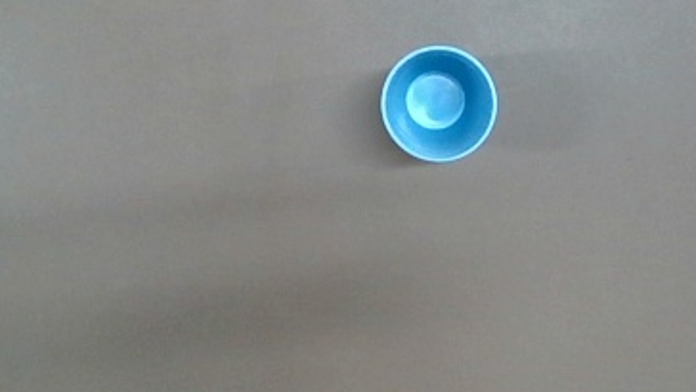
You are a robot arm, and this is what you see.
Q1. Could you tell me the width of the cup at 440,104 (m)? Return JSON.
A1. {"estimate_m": 0.087}

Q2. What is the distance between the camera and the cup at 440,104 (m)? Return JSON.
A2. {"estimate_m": 0.591}

